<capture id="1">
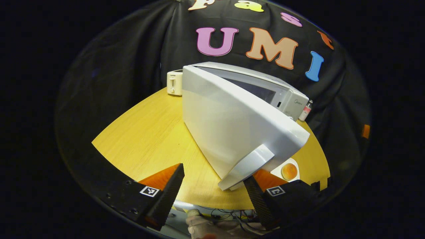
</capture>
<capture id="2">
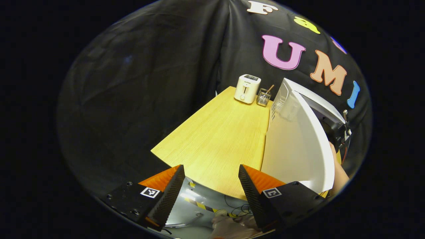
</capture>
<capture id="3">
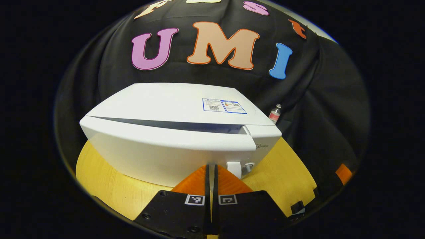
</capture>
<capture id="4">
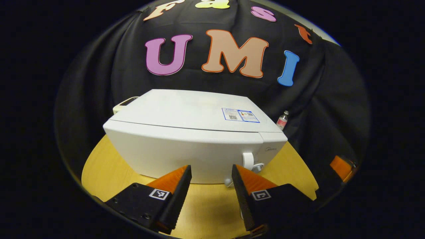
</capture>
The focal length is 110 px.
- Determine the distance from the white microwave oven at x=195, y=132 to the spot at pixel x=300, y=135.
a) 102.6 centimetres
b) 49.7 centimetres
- a)
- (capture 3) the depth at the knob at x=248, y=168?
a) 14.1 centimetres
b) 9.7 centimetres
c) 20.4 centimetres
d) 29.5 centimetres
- c)
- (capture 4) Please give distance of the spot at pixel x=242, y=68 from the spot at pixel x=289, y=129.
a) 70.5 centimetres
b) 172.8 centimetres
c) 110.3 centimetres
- a)
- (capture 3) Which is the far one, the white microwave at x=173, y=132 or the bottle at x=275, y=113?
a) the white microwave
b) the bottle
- b)
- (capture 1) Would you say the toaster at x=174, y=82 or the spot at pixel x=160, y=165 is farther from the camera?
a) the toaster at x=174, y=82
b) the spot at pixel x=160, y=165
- a)
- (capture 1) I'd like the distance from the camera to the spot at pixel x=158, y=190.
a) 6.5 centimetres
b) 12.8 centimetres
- a)
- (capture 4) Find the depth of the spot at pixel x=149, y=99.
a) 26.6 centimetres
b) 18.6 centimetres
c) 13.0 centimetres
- a)
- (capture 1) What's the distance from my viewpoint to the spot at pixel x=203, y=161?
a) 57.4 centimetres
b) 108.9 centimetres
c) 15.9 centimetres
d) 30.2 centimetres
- d)
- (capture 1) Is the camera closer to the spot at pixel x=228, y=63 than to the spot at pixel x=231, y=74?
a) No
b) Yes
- a)
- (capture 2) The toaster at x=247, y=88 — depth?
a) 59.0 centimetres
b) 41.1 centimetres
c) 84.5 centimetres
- a)
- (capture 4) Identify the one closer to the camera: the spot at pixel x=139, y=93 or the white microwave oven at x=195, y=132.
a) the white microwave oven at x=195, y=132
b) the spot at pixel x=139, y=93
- a)
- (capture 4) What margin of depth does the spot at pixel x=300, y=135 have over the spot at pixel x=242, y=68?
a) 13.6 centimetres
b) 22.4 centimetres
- b)
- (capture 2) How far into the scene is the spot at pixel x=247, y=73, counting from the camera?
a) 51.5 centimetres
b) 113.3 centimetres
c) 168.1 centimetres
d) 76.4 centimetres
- d)
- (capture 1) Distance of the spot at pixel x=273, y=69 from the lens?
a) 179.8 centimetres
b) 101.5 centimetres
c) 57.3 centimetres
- c)
